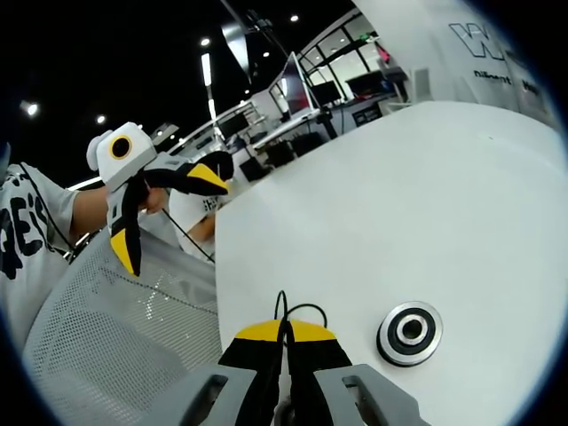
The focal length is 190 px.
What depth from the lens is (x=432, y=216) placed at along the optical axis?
0.155m

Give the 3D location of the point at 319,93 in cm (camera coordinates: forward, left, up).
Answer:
(196.5, -42.9, 172.7)

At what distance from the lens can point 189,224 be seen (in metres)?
0.760

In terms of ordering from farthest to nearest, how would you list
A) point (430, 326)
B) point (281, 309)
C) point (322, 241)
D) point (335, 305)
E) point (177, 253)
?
point (177, 253) > point (322, 241) > point (281, 309) > point (335, 305) > point (430, 326)

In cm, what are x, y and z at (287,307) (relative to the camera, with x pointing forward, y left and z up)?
(16.4, -0.2, -7.5)

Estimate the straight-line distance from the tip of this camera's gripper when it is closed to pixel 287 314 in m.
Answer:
0.035

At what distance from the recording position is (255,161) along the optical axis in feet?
10.396

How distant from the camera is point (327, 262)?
0.186 m

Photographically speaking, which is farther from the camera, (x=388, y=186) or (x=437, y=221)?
(x=388, y=186)

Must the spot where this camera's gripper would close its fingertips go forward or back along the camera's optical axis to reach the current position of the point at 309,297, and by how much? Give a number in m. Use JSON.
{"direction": "forward", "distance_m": 0.036}

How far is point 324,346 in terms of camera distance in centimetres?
7.2

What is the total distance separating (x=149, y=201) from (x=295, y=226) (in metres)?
0.213

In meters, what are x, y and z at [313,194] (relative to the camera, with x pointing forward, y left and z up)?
(0.320, -0.048, 0.055)

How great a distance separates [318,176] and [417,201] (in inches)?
9.05

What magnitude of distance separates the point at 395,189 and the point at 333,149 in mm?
325

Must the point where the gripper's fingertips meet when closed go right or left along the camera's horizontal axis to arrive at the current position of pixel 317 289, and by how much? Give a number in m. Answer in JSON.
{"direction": "right", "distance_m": 0.025}

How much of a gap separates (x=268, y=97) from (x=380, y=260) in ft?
16.563

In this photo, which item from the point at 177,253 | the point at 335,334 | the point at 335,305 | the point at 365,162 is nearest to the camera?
the point at 335,334

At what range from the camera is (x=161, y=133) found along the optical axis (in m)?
2.971

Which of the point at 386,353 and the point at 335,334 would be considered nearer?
the point at 386,353

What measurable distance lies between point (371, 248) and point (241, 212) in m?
0.315

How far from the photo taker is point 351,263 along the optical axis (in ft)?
0.560

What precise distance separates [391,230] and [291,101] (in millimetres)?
756

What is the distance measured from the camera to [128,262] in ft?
0.346

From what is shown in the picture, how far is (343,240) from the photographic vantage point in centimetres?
19.9

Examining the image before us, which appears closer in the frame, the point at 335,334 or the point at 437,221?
the point at 335,334

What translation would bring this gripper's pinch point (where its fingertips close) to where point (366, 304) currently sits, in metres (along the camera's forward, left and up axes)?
(0.004, -0.059, 0.001)
